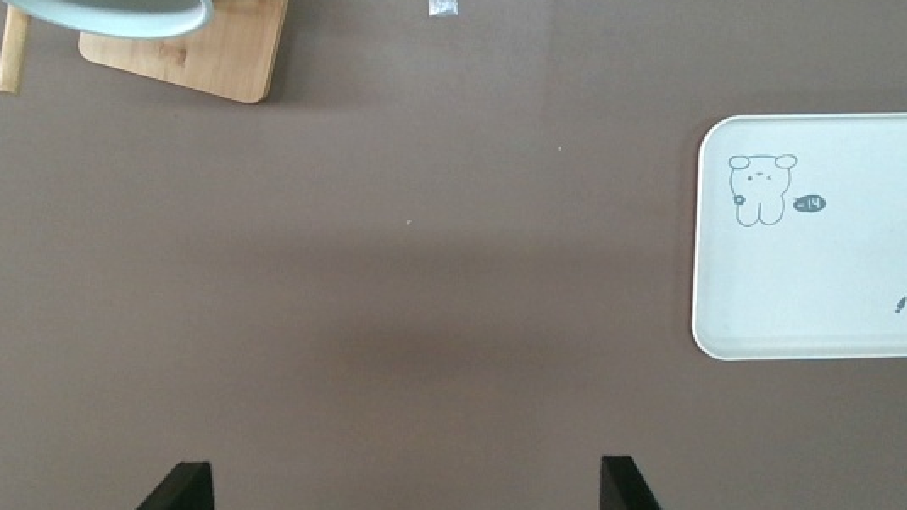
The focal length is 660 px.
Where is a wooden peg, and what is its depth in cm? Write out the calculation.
Pixel: (16, 31)
Opposite edges: (7, 92), (19, 11)
Size in pixels = sqrt((19 - 7)**2 + (92 - 11)**2) = 82 px
Actual size ~ 4.0 cm
Depth = focal length * actual size / size in pixels = 660 * 4.0 / 82 = 32.2 cm
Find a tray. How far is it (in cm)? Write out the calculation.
Pixel: (845, 239)
Opposite edges: (840, 116), (840, 356)
Size in pixels = 356 - 116 = 240 px
Actual size ~ 21.7 cm
Depth = focal length * actual size / size in pixels = 660 * 21.7 / 240 = 59.7 cm
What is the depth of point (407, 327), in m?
0.595
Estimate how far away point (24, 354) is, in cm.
60.3
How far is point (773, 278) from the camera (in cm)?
58.3
